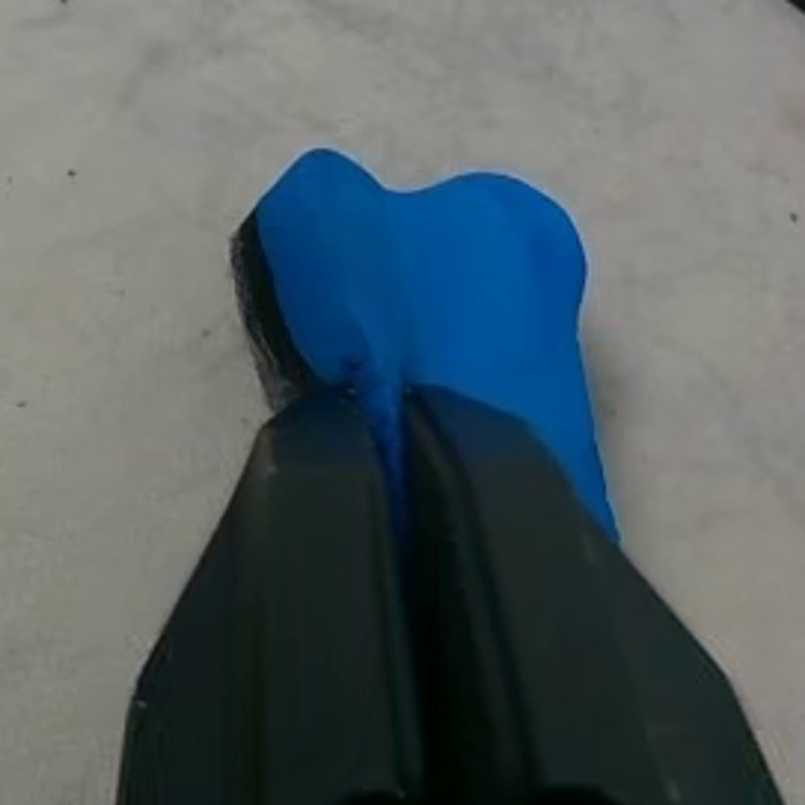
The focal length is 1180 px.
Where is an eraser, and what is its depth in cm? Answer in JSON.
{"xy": [444, 295], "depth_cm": 11.4}
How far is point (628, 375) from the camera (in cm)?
13.8
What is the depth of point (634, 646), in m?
0.07
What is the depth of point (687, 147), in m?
0.16
